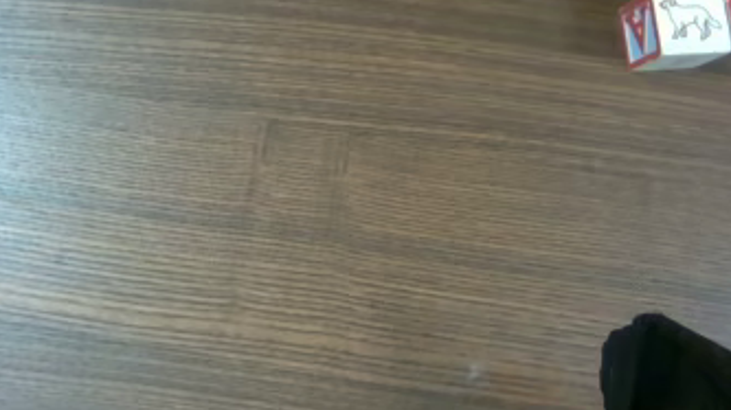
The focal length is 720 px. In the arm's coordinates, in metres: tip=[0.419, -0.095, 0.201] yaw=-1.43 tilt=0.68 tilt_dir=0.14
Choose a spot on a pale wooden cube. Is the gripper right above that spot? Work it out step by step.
Pale wooden cube: at (677, 36)
Spot straight below the gripper: (276, 290)
Gap right in the picture ≈ 0.162 m
Gap up in the picture ≈ 0.102 m
Picture right, in the arm's axes = (cos(yaw), sin(yaw)) = (cos(-1.43), sin(-1.43)) = (0.140, -0.990)
Picture up, in the arm's axes = (-sin(yaw), cos(yaw)) = (0.990, 0.140)
Move = gap right × picture right + gap up × picture up = 0.162 × (0.140, -0.990) + 0.102 × (0.990, 0.140) = (0.124, -0.146) m
Goal = tip + move = (0.419, -0.095) + (0.124, -0.146) = (0.543, -0.241) m
Length of the move = √(0.124² + (-0.146)²) = 0.192 m
Lined up (within 0.02 m)? 0.192 ≥ 0.02, so no
